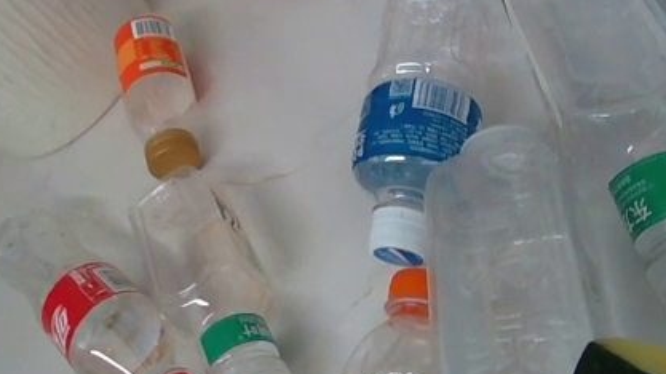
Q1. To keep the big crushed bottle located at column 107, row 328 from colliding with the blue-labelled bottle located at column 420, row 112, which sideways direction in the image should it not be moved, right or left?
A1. right

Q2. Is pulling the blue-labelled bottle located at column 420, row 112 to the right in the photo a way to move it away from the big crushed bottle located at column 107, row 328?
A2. yes

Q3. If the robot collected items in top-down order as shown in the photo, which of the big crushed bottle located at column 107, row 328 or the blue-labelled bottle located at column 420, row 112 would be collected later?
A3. the big crushed bottle

